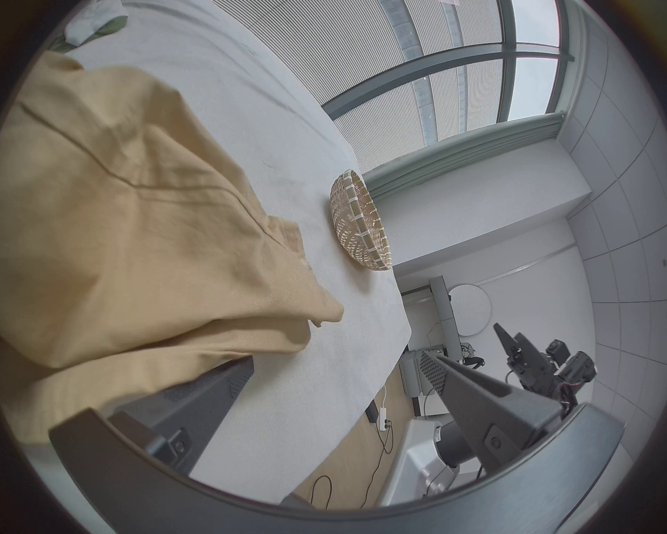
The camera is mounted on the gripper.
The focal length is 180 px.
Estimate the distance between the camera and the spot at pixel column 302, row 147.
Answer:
40.8 centimetres
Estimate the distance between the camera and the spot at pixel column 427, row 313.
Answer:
216.7 centimetres
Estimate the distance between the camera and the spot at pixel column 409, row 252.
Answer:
172.1 centimetres
